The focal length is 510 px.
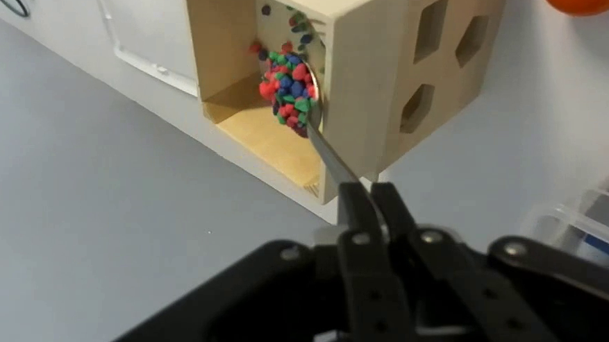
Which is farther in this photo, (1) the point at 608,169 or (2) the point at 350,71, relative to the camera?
(1) the point at 608,169

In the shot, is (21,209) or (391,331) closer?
(391,331)

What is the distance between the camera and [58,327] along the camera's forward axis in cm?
66.3

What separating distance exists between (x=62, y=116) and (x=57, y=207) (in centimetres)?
31.2

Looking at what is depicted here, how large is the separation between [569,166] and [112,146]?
806 mm

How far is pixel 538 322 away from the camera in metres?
0.093

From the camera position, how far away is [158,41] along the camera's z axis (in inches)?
33.44

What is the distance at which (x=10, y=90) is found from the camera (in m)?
1.194

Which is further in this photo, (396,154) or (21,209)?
(21,209)

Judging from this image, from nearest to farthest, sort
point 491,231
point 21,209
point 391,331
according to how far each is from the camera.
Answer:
1. point 391,331
2. point 491,231
3. point 21,209

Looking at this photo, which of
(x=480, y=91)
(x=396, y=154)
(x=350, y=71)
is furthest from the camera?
(x=480, y=91)

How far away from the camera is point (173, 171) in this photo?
903 mm

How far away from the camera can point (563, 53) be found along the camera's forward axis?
1.267 feet

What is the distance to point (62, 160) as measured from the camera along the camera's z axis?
3.120ft

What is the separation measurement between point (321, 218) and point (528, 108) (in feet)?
1.329

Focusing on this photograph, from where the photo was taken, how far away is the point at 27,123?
1.066 meters

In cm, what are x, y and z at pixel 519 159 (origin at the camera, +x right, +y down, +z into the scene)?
(19.1, -1.0, 46.5)

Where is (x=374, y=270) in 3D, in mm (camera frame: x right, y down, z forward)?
(15, 21, 110)

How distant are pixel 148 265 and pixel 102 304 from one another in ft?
0.269

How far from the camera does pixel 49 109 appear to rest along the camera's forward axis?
111.2 centimetres

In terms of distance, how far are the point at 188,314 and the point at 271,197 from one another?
28.71 inches

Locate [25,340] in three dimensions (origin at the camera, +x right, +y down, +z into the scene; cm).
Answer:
(-36.1, 22.0, 65.1)

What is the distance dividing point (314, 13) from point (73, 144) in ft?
2.881
